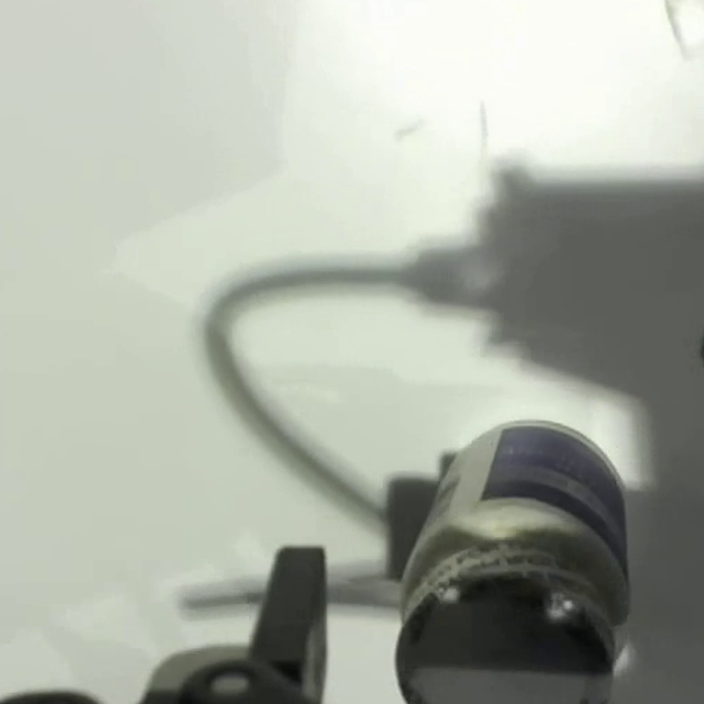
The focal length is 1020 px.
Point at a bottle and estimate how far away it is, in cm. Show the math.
Location: (543, 529)
Edges: (401, 588), (629, 596)
Size in the image = √((629 - 401)² + (596 - 588)²) = 228 px
Actual size ≈ 4.5 cm
Depth = focal length × actual size / size in the image = 1020 × 4.5 / 228 = 20.1 cm
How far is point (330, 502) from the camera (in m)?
0.28
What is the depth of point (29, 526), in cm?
29.7
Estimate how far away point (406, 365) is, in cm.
26.0
